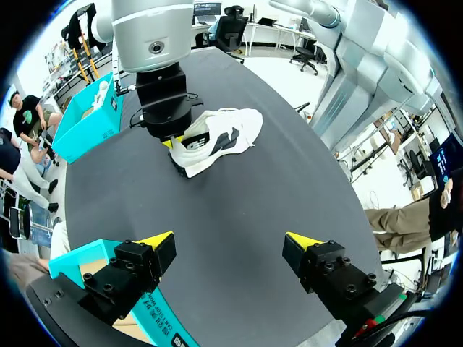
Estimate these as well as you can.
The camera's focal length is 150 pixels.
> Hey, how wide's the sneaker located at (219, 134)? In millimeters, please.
Close to 118 millimetres.
